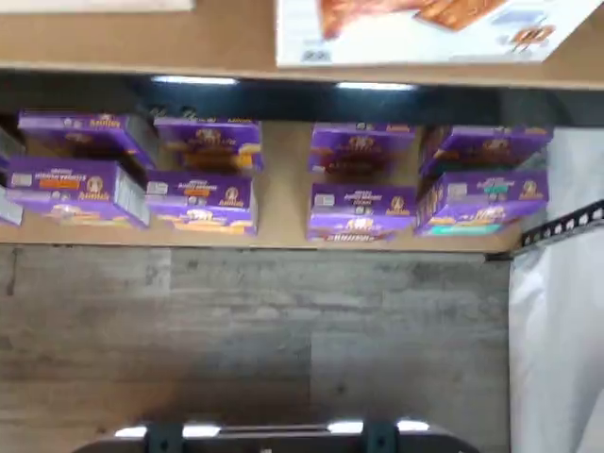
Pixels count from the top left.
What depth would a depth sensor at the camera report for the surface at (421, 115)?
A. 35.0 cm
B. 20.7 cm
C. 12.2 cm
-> A.
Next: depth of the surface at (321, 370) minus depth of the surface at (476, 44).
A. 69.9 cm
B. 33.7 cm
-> A.
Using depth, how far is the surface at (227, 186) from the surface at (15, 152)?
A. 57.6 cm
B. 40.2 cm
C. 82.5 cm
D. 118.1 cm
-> B.
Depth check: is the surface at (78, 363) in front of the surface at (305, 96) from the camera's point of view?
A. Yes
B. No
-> B.
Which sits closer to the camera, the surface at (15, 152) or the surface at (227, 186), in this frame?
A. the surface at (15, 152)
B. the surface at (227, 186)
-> B.
